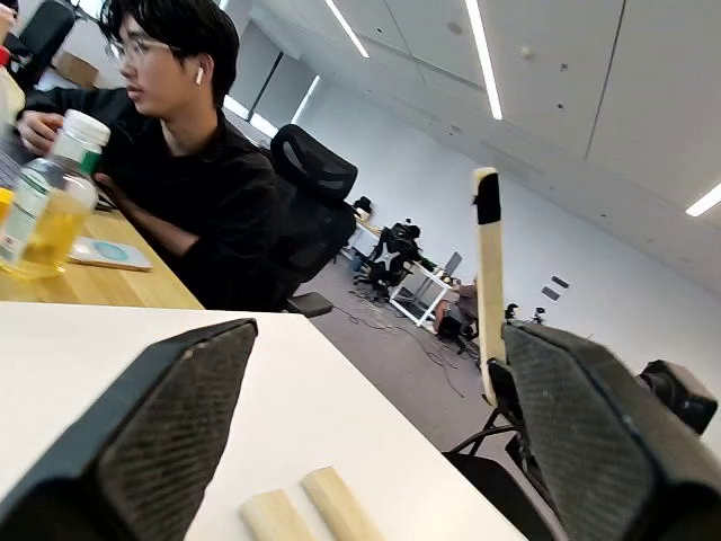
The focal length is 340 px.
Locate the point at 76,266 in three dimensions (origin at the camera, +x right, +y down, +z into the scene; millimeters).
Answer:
(-422, -45, 486)

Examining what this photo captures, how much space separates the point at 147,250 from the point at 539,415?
747 mm

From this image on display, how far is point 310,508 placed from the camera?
34.9 cm

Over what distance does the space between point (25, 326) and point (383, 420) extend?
49.2 cm

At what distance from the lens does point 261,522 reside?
281mm

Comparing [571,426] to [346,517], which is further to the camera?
[346,517]

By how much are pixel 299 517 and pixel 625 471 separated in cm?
32.2

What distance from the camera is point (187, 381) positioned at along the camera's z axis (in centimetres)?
6.2

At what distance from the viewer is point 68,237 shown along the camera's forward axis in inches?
16.73

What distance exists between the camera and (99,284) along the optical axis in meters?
0.482

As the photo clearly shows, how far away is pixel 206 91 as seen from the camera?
0.757 metres

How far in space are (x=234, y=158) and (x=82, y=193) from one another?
44.8 cm

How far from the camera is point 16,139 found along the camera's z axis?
0.701 metres

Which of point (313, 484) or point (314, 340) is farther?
point (314, 340)

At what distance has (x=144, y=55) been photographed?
661 millimetres

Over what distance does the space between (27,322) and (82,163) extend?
0.191 metres

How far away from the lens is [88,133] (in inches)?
15.47

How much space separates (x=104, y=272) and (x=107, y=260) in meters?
0.024

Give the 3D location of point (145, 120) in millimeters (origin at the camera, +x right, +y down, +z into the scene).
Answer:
(-537, -421, 809)

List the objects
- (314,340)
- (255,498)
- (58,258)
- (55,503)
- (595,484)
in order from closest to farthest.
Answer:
(55,503) < (595,484) < (255,498) < (58,258) < (314,340)

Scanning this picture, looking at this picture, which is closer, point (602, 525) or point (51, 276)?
point (602, 525)

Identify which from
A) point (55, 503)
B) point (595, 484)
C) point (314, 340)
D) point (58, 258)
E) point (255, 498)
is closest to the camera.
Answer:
point (55, 503)

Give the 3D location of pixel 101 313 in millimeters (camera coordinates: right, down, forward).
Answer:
(-329, 19, 416)
